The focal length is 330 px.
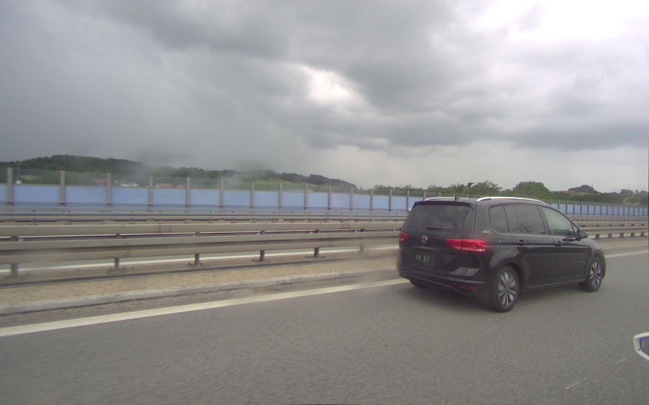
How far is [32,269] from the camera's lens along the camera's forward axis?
5.66 m

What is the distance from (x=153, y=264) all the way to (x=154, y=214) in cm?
1323

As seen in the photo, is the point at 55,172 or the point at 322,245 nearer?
the point at 322,245

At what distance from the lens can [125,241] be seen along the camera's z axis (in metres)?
5.61

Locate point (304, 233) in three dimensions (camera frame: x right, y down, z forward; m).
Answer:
(-0.24, 0.29, 3.50)

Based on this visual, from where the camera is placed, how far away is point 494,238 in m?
4.68

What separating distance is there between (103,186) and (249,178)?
8041 mm

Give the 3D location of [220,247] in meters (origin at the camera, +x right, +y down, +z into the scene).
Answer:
(-2.04, 0.79, 6.38)

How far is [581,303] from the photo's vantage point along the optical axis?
5.28 m

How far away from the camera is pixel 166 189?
19.6 meters

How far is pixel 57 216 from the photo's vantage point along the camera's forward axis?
17.0 meters

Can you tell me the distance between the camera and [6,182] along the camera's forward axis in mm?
15964

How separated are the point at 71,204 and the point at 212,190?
7.12m

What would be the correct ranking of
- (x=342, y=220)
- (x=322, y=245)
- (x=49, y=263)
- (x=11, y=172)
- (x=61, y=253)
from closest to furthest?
(x=322, y=245)
(x=61, y=253)
(x=49, y=263)
(x=11, y=172)
(x=342, y=220)

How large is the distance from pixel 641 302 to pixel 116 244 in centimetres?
865

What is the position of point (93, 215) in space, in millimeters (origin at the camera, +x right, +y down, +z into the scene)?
(-12486, 535, 17804)

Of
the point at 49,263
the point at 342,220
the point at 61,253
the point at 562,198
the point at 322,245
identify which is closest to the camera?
the point at 322,245

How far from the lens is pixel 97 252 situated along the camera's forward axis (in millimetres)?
5409

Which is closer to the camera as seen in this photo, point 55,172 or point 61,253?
point 61,253

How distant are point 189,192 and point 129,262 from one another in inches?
579

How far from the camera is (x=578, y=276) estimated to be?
7.35 meters

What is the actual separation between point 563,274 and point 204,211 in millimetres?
17235

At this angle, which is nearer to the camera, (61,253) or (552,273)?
(61,253)
